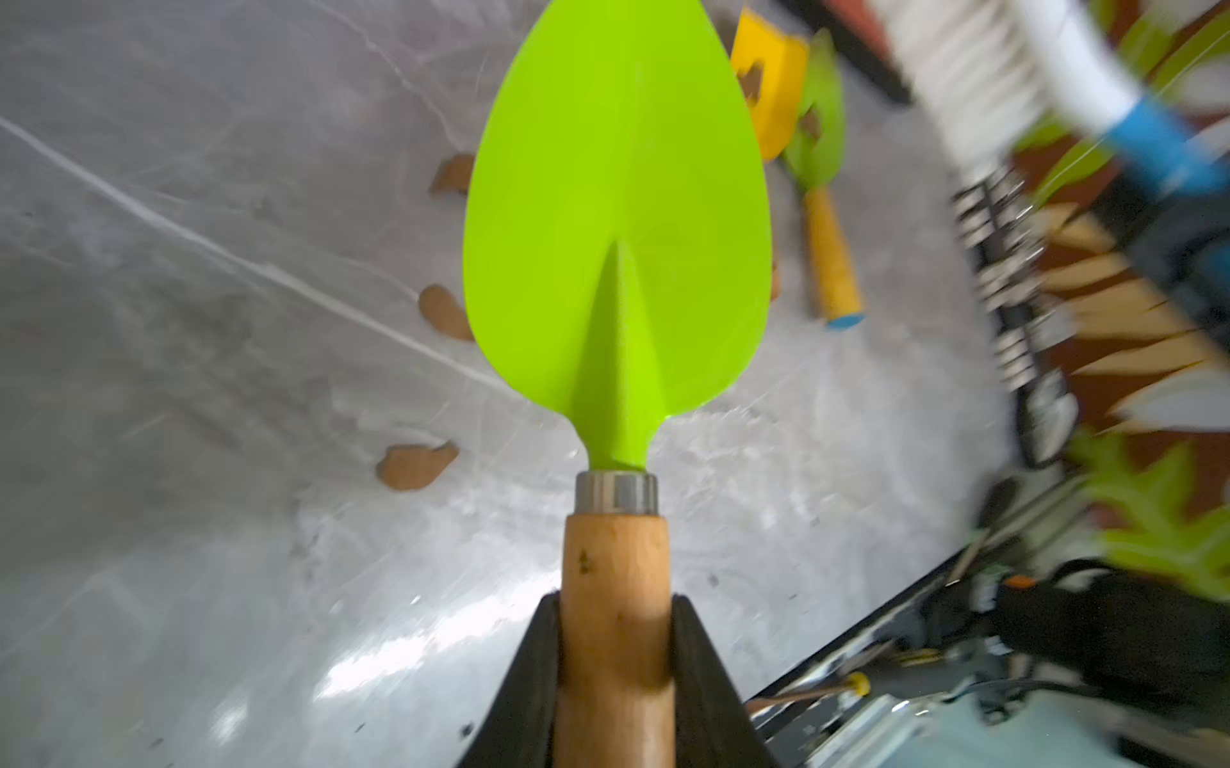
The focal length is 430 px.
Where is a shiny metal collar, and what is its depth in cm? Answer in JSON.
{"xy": [616, 491], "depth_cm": 8.4}
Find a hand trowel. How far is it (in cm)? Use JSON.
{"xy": [619, 200], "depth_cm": 9.6}
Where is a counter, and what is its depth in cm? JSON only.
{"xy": [200, 532], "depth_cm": 15.8}
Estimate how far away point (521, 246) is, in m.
0.093
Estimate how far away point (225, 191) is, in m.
0.169
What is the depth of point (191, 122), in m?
0.166
